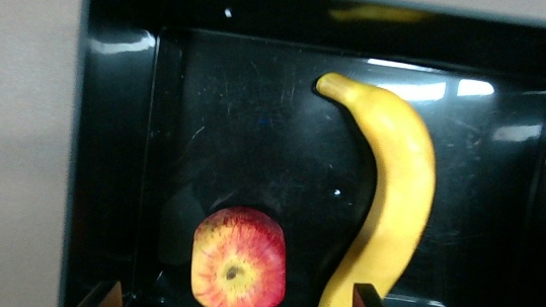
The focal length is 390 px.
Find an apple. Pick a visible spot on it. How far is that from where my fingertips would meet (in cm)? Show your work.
Where the fingertips would meet: pixel (236, 304), depth ≈ 16.4 cm
Apple: pixel (239, 242), depth ≈ 24.5 cm
Ahead = object depth − fingertip depth = 24.5 − 16.4 = 8.1 cm
Right of the fingertips ≈ -0.3 cm
Down from the fingertips ≈ -0.8 cm
Distance = √(ahead² + right² + down²) = √(8.1² + (-0.3)² + (-0.8)²) = 8.1 cm
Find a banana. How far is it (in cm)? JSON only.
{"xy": [376, 258], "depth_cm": 26.8}
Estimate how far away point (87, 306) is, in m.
0.129
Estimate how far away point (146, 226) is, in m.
0.312
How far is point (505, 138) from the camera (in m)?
0.295
